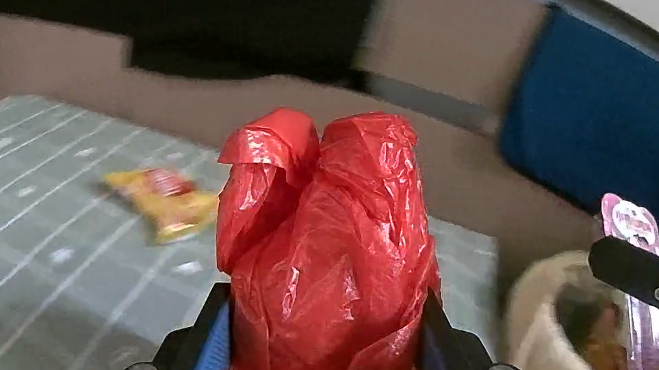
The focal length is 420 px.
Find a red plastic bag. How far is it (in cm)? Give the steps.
Location: (324, 243)
Endpoints: (233, 300), (424, 298)
Size in pixels = √((424 − 233)² + (300 − 298)²) = 191 px
True size ≈ 4.8 cm
Distance = focal length × true size ÷ size in pixels = 420 × 4.8 ÷ 191 = 10.6 cm
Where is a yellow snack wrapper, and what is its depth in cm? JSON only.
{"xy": [176, 208], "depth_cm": 34.8}
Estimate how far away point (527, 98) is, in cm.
38.5
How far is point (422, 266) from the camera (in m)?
0.105
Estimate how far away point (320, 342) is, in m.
0.094
